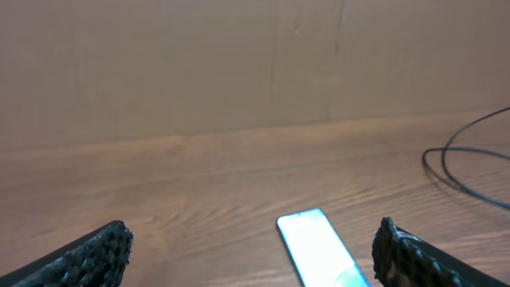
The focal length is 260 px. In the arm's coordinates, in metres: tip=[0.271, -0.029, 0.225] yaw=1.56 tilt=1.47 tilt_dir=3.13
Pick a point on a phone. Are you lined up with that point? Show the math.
Phone: pixel (324, 263)
Going straight down, the gripper lands: below the image
Error right in the image: about 0.091 m
Error up in the image: about 0.139 m
Image right, in the arm's axes = (cos(yaw), sin(yaw)) = (cos(1.56), sin(1.56)) = (0.011, 1.000)
Image up, in the arm's axes = (-sin(yaw), cos(yaw)) = (-1.000, 0.011)
Move = error right * image right + error up * image up = 0.091 * (0.011, 1.000) + 0.139 * (-1.000, 0.011) = (-0.138, 0.093) m
Goal = tip + move = (0.271, -0.029) + (-0.138, 0.093) = (0.133, 0.064) m
Length of the move = sqrt((-0.138)^2 + 0.093^2) = 0.166 m
Lined up (within 0.02 m)? 0.166 >= 0.02, so no
